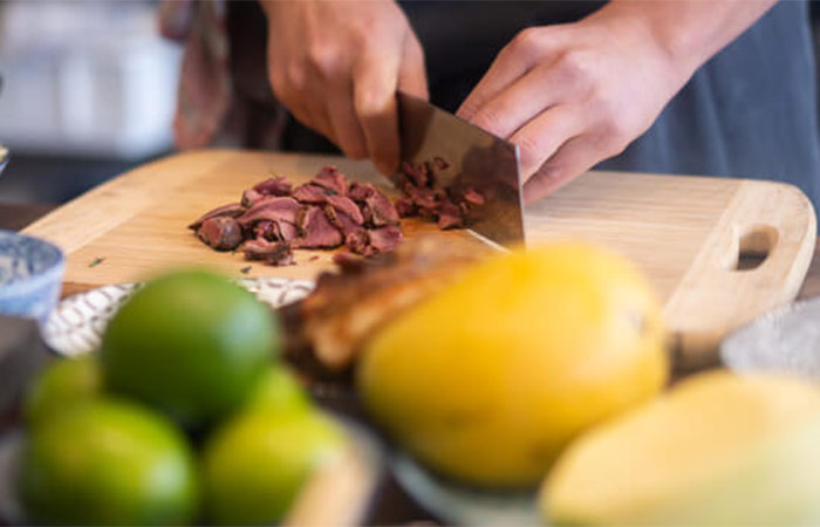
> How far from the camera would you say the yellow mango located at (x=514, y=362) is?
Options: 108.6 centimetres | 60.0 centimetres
60.0 centimetres
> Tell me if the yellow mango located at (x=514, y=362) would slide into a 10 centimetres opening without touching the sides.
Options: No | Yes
Yes
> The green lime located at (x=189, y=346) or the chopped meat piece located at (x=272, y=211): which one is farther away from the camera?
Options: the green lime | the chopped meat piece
the chopped meat piece
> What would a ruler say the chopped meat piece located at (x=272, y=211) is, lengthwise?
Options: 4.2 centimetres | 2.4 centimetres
4.2 centimetres
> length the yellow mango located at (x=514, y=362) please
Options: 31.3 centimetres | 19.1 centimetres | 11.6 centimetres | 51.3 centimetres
11.6 centimetres
